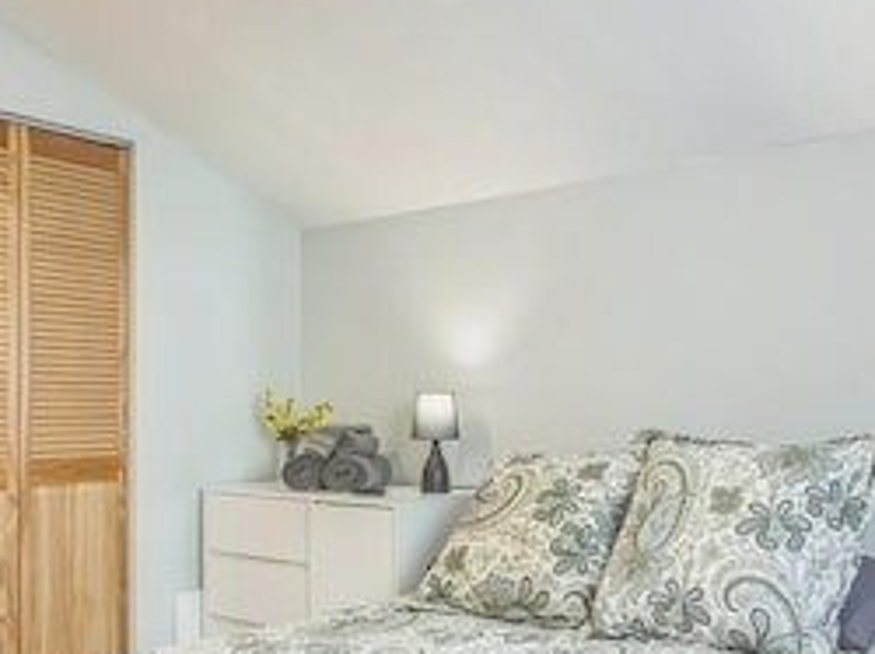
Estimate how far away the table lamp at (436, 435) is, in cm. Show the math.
Endpoints: (436, 392), (436, 494)
True span ≈ 36.2 cm
Apparent span = 494 − 392 = 102 px
Focal length ≈ 1000 px
Depth = focal length × true span ÷ apparent span = 1000 × 36.2 ÷ 102 = 354.9 cm
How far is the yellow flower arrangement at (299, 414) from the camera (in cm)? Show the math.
Endpoints: (256, 405), (331, 419)
True span ≈ 30.4 cm
Apparent span = √((331 − 256)² + (419 − 405)²) = 76 px
Depth = focal length × true span ÷ apparent span = 1000 × 30.4 ÷ 76 = 400.0 cm
